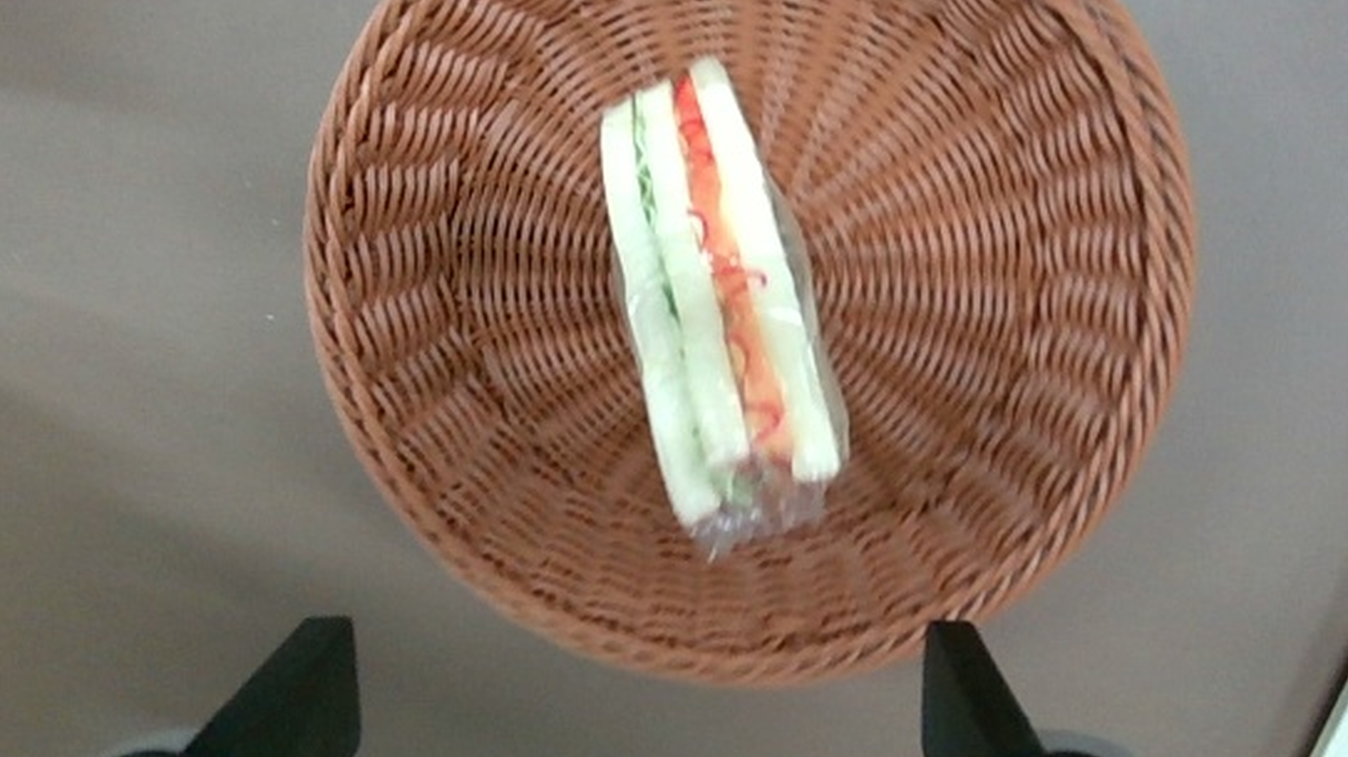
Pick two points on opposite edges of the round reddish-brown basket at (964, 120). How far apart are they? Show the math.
Real size ≈ 28.9 cm
Edges: (308, 202), (1190, 290)
Size in pixels = sqrt((1190 - 308)^2 + (290 - 202)^2) = 886 px
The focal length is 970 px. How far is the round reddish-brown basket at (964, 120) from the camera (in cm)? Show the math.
Depth = focal length * real size / size in pixels = 970 * 28.9 / 886 = 31.6 cm
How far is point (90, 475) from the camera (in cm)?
40.8
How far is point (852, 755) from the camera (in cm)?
42.5
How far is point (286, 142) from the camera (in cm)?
36.9
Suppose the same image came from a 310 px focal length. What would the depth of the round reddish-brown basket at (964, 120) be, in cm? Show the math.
Depth = focal length * real size / size in pixels = 310 * 28.9 / 886 = 10.1 cm
